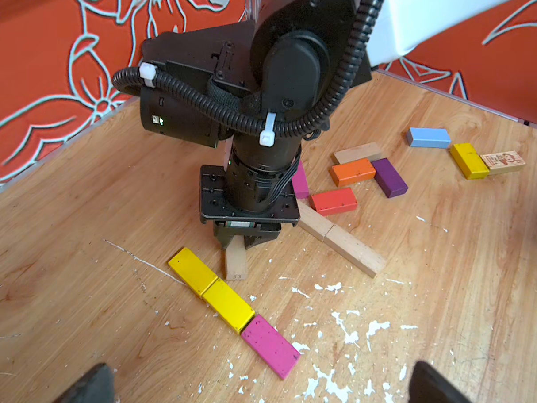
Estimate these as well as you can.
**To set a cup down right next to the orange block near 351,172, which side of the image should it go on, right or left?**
right

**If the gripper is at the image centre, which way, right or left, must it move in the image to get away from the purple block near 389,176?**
left

